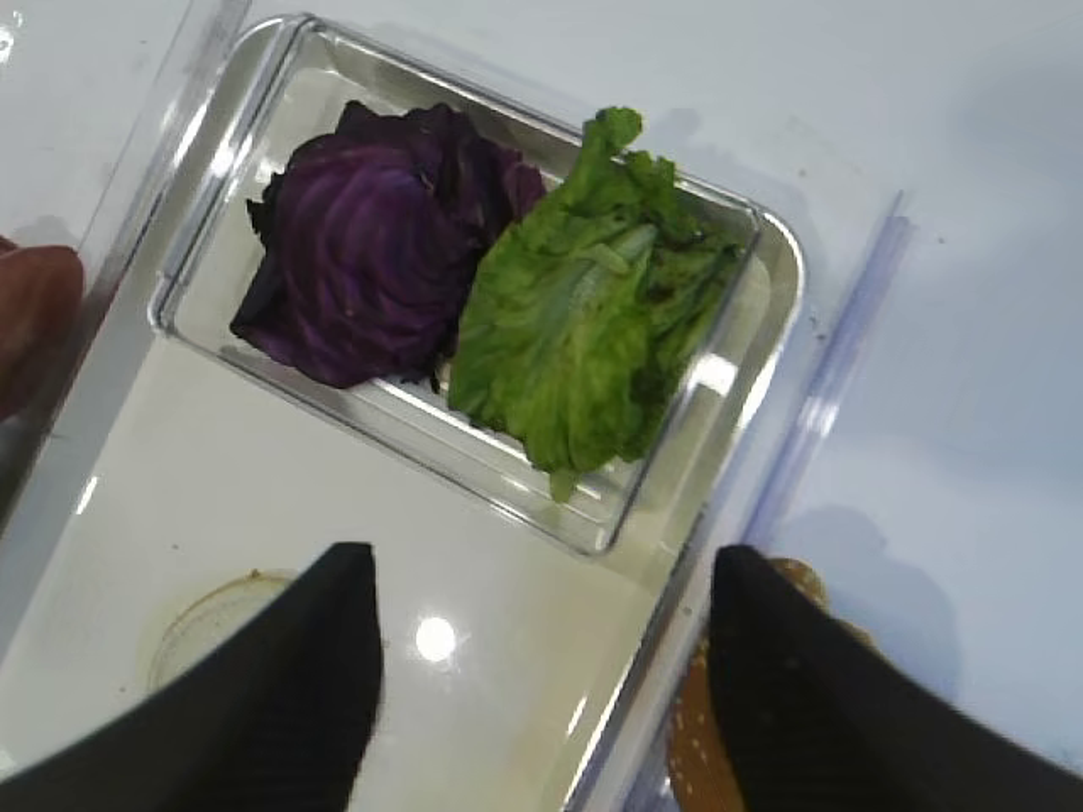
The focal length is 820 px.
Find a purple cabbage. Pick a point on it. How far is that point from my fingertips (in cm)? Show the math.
Where the fingertips would meet: pixel (545, 608), depth ~ 11.9 cm
Purple cabbage: pixel (378, 224), depth ~ 30.7 cm
Forward = object depth - fingertip depth = 30.7 - 11.9 = 18.8 cm
Right of the fingertips ~ -6.2 cm
Down from the fingertips ~ -9.1 cm
Total distance = sqrt(forward**2 + right**2 + down**2) = sqrt(18.8**2 + (-6.2)**2 + (-9.1)**2) = 21.8 cm
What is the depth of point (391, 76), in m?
0.345
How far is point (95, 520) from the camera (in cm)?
36.2
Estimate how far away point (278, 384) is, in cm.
35.3
